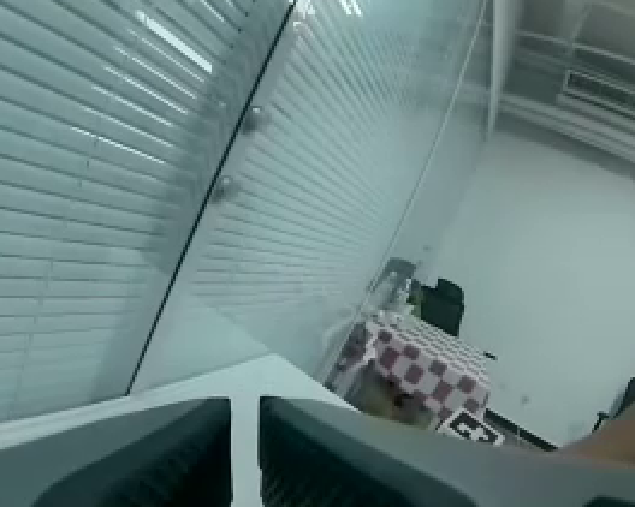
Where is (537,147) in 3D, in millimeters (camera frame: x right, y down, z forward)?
(2546, -1155, 3869)

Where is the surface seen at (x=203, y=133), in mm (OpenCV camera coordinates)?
(-143, -154, 430)

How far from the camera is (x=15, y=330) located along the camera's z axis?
1.003 ft

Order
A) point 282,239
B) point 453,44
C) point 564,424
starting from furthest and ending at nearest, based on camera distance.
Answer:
point 564,424, point 453,44, point 282,239

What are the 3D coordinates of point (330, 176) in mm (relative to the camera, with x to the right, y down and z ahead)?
(33, -176, 824)

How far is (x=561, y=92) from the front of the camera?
3202mm

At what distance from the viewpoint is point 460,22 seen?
1311mm

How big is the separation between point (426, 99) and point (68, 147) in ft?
4.162

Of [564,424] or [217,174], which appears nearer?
[217,174]

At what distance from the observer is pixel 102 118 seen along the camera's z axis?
30.3 centimetres

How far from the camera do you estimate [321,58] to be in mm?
584

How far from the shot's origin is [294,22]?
471 millimetres

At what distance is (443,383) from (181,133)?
1.821 metres

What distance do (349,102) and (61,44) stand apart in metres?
0.615

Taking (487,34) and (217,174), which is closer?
(217,174)

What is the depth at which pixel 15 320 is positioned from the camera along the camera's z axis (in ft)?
0.990

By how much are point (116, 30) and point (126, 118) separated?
0.092 m

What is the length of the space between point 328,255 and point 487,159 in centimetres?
371.6

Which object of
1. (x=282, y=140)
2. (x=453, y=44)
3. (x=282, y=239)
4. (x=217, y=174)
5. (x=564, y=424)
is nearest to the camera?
(x=217, y=174)

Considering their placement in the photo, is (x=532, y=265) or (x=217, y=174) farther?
(x=532, y=265)

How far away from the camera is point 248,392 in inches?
26.09

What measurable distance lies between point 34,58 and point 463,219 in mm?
4286

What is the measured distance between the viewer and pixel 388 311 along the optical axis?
7.845 ft
